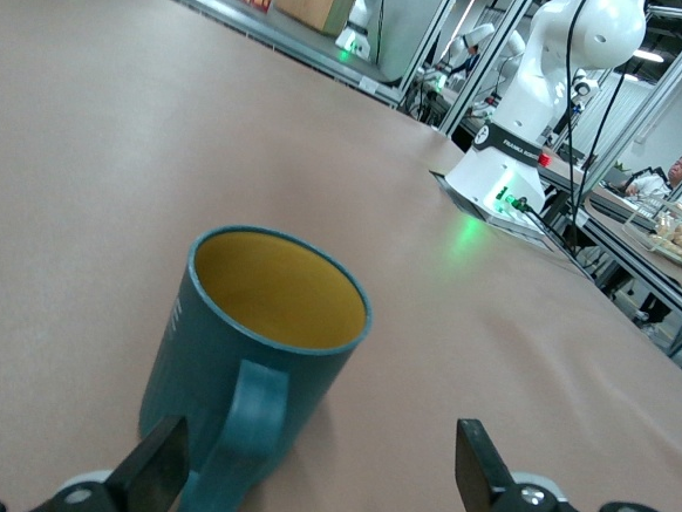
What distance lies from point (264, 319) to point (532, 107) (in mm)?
729

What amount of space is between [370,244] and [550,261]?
449 millimetres

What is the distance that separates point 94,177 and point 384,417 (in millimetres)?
299

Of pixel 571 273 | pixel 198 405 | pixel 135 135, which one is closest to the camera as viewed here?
pixel 198 405

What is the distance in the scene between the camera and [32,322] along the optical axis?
24.0 cm

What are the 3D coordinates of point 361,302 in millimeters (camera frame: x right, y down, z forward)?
(10, 22, 215)

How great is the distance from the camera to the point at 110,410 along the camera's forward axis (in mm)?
219

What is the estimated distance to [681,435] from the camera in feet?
1.540

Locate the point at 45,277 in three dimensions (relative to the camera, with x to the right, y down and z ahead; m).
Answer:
(-0.174, 0.012, 0.269)

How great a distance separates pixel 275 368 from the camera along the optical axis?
16.3 cm

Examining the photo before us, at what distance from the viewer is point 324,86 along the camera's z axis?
4.106 feet

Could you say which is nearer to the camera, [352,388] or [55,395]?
[55,395]

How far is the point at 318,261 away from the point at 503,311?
36.9 centimetres

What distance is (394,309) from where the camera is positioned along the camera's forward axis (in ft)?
1.376

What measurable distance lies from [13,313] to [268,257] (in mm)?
141

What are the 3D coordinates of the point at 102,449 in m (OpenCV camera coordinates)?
(-0.106, 0.086, 0.203)

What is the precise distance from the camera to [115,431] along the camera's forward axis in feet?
0.696

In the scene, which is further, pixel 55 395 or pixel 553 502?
pixel 55 395

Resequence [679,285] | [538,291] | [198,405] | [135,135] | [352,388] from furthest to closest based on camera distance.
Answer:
1. [679,285]
2. [538,291]
3. [135,135]
4. [352,388]
5. [198,405]

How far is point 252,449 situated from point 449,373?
25.6 centimetres

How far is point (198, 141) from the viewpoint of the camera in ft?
1.770

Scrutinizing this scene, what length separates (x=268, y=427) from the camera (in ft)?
0.494
